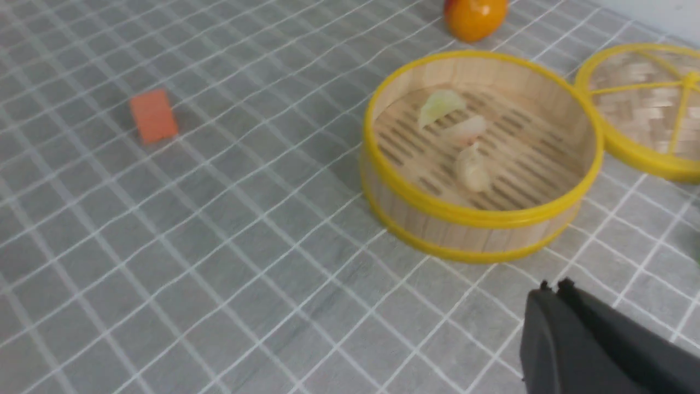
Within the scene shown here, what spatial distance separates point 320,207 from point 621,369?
0.416 m

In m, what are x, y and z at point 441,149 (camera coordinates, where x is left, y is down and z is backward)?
(-0.082, -0.058, -0.500)

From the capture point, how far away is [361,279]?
0.435 meters

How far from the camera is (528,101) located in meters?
0.543

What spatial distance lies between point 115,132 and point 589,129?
499mm

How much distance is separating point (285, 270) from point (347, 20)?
0.408 meters

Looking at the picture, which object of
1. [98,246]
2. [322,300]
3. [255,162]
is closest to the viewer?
[322,300]

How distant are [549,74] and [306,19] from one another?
1.149 ft

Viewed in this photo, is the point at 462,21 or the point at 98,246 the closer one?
the point at 98,246

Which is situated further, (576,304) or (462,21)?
(462,21)

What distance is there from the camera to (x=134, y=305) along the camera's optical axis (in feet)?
1.383

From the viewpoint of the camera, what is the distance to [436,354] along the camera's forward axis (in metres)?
0.393

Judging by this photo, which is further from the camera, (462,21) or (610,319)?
(462,21)

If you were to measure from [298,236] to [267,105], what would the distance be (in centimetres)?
19.6

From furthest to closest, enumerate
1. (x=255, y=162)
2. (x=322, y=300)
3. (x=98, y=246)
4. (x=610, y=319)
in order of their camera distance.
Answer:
(x=255, y=162)
(x=98, y=246)
(x=322, y=300)
(x=610, y=319)

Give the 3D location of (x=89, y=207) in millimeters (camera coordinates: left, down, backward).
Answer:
(266, 1, -490)

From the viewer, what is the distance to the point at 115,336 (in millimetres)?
404

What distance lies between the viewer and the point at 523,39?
67.4cm

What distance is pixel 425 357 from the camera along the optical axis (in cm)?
39.1

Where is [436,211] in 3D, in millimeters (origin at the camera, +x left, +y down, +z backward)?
(-63, 4, -406)

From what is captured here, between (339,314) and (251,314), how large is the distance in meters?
0.074

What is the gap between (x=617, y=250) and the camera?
0.460m

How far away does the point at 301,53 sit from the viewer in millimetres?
650
